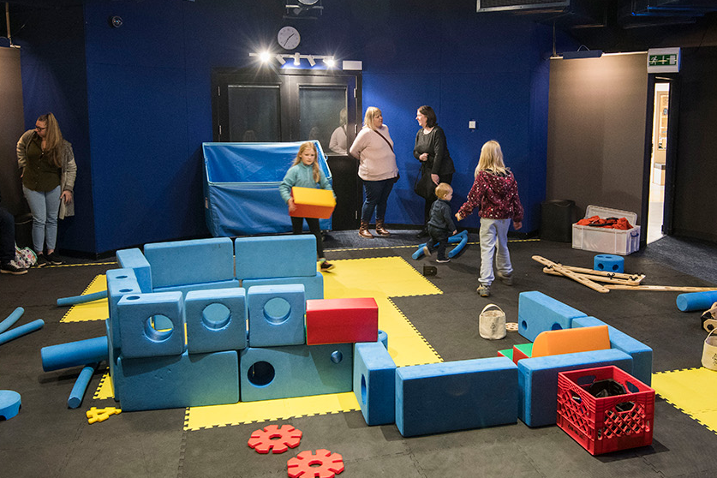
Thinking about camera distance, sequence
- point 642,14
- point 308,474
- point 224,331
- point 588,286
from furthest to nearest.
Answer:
point 642,14, point 588,286, point 224,331, point 308,474

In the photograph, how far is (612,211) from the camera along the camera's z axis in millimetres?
10053

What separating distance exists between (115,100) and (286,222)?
9.37ft

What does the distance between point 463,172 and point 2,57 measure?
22.2 feet

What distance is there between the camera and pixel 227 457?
4.18 meters

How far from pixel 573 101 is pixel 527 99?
2.47 feet

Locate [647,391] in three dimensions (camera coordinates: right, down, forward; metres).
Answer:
(1.81, 0.94, 4.04)

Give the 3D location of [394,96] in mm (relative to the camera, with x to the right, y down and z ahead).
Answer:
(619, -2351, 10716)

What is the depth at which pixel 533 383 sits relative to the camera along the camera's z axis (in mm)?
4325

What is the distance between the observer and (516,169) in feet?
34.6

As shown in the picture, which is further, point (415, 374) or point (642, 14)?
point (642, 14)

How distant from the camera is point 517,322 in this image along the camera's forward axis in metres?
6.40

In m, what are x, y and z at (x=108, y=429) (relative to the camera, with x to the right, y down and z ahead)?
(-1.63, 1.24, 4.60)

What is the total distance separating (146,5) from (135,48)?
0.65 meters

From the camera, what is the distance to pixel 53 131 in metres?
8.70

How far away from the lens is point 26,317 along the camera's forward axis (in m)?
6.91

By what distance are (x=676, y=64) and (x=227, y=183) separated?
21.9 feet

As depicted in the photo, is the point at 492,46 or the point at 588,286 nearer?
the point at 588,286

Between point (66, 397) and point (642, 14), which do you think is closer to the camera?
point (66, 397)

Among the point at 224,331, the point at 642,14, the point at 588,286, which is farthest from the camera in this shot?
the point at 642,14

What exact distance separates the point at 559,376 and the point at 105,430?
3.01 m

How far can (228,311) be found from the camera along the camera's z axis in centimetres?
492

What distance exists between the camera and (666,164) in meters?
11.0
